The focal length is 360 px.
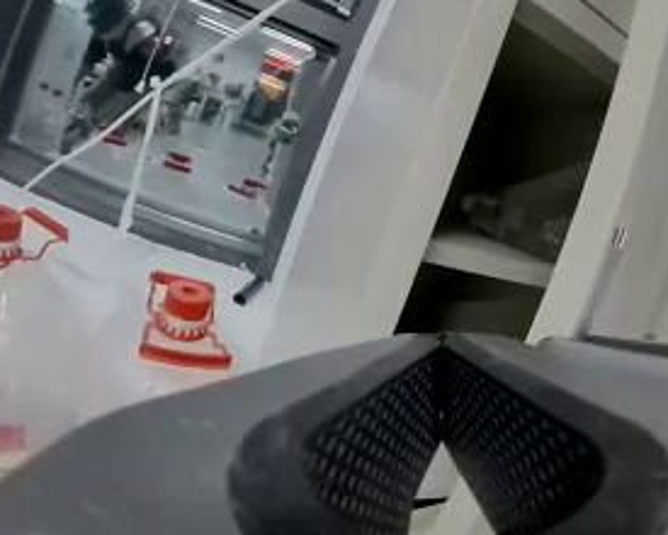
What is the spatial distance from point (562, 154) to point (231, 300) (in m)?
0.699

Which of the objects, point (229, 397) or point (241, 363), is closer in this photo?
point (229, 397)

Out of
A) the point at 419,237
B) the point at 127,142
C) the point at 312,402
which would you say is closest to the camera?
the point at 312,402

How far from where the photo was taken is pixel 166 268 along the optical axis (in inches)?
33.35

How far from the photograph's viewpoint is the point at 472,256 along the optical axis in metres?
0.320

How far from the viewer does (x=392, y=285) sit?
262 mm

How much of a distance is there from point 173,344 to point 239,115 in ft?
2.184

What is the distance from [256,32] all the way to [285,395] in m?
1.015

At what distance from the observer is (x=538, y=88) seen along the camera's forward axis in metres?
0.400

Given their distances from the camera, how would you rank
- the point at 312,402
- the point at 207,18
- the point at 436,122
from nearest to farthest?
the point at 312,402
the point at 436,122
the point at 207,18

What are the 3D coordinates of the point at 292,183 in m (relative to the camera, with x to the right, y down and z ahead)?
(-0.107, -0.203, 0.918)

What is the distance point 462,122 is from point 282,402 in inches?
8.41

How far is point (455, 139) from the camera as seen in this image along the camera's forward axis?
229 millimetres

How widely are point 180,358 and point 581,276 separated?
1.509 ft

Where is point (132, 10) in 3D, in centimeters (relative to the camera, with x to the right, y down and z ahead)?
(-59.6, -63.3, 82.5)

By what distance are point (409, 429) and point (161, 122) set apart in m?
1.067

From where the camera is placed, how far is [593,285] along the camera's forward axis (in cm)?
15.4

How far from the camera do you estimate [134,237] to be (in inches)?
36.32

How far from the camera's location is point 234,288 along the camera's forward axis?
88.0cm

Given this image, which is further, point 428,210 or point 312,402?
point 428,210

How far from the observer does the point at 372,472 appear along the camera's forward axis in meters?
0.087

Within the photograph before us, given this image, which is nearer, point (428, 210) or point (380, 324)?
point (428, 210)

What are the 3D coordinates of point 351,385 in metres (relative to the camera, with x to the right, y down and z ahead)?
(0.003, 0.026, 0.086)
